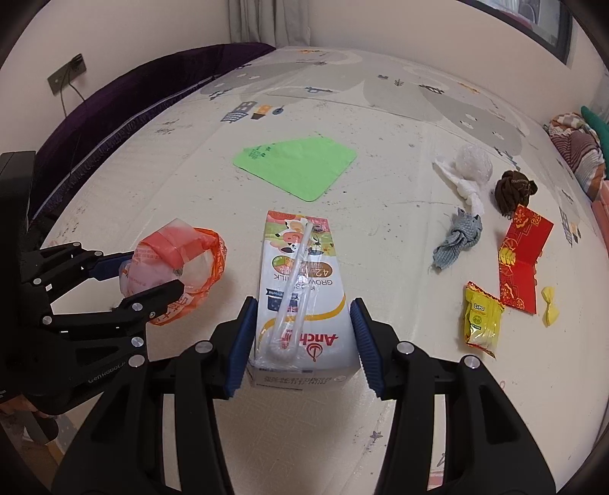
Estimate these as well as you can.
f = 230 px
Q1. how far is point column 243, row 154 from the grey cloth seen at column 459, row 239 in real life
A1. 0.361 m

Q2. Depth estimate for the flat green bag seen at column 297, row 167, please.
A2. 0.354 m

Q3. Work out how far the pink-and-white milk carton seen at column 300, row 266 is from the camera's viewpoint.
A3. 0.135 m

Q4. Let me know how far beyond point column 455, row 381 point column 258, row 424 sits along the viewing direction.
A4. 0.116 m

